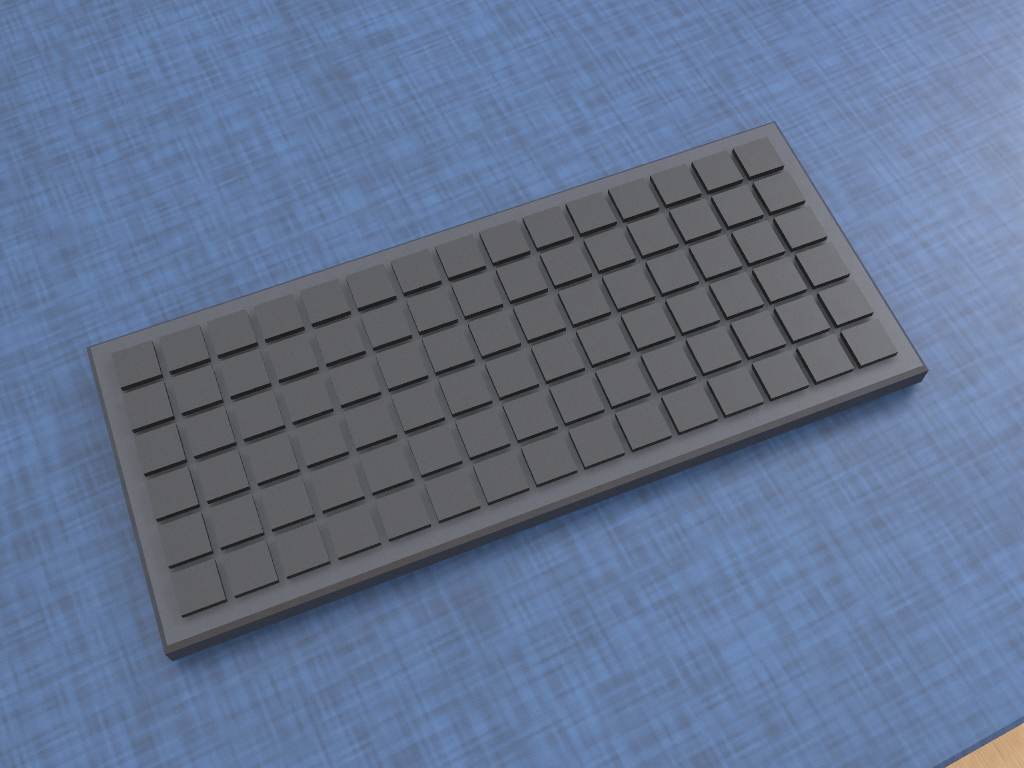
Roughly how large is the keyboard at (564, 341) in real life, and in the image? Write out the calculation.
Actual size: about 29.9 cm
Edges: (127, 505), (846, 237)
Apparent size = sqrt((846 - 127)^2 + (505 - 237)^2) = 767 px
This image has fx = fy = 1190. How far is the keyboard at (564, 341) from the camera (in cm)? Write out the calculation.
Depth = focal length * actual size / apparent size = 1190 * 29.9 / 767 = 46.4 cm
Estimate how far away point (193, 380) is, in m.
0.453
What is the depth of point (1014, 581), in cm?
43.1
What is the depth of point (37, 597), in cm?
43.3
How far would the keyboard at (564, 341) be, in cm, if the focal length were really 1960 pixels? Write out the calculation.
Depth = focal length * actual size / apparent size = 1960 * 29.9 / 767 = 76.4 cm
